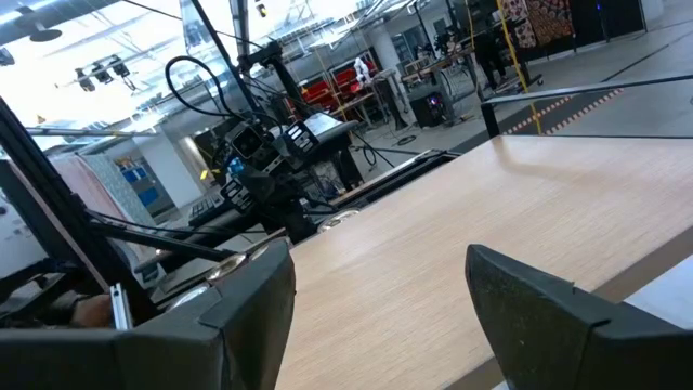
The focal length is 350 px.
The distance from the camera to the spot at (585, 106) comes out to 3.4 m.
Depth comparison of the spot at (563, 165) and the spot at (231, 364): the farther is the spot at (563, 165).
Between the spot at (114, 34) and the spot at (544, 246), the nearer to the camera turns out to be the spot at (544, 246).
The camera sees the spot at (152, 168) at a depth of 4.4 m.
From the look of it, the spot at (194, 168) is 4.6 m from the camera.
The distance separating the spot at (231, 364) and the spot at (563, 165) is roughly 0.2 m.
